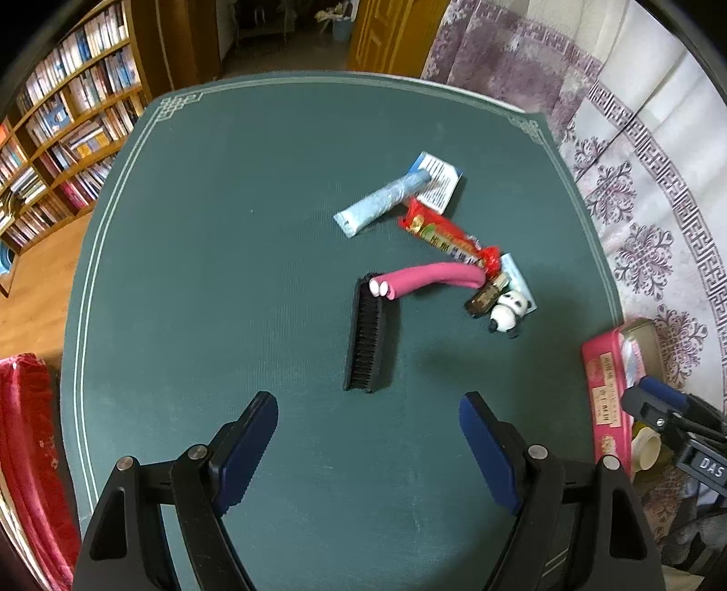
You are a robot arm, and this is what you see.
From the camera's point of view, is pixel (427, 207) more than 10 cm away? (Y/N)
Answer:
Y.
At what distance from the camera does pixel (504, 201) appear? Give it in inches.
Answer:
Approximately 13.4 in.
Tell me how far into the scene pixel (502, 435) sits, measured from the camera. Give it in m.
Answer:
Maybe 0.082 m.
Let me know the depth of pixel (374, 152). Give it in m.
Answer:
It's 0.332 m away.
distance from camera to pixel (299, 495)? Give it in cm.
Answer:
Depth: 20.9 cm.
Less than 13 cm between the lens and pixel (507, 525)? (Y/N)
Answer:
N.
